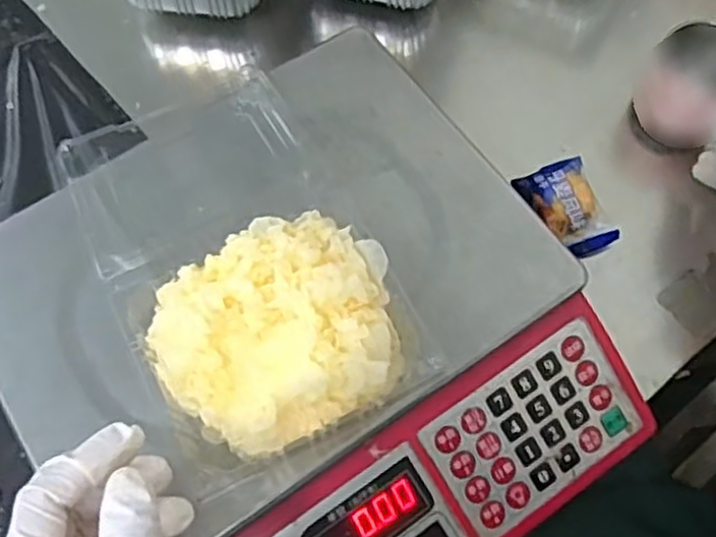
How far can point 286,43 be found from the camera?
647 mm

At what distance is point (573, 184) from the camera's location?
525 mm

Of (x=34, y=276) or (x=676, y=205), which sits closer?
(x=34, y=276)

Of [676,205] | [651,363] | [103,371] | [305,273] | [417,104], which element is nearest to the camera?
[305,273]

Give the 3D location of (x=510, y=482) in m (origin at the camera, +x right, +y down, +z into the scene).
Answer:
(0.085, 0.119, 0.413)

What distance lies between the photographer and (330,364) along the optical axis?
0.329m

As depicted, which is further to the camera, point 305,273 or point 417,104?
point 417,104

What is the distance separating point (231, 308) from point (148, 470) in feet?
0.262

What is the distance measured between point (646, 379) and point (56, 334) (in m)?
0.367

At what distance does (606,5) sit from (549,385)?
35.6 cm

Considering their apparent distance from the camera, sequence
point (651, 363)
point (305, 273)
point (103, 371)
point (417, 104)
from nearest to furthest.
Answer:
1. point (305, 273)
2. point (103, 371)
3. point (417, 104)
4. point (651, 363)

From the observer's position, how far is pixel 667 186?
1.889 feet

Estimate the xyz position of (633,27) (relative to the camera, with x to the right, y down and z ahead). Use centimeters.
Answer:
(22.8, -19.9, 61.3)

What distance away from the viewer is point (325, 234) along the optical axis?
0.364 metres

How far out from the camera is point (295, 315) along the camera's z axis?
1.119 ft

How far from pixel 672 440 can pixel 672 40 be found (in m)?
0.820

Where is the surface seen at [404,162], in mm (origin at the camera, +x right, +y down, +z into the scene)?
(27, -62, 430)

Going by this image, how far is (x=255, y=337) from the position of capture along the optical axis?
0.342 m

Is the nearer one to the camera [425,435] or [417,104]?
[425,435]

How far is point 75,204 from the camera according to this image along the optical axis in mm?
418

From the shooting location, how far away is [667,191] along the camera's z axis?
0.577m

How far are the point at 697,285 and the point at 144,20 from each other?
0.488 m

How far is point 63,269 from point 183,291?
96 millimetres
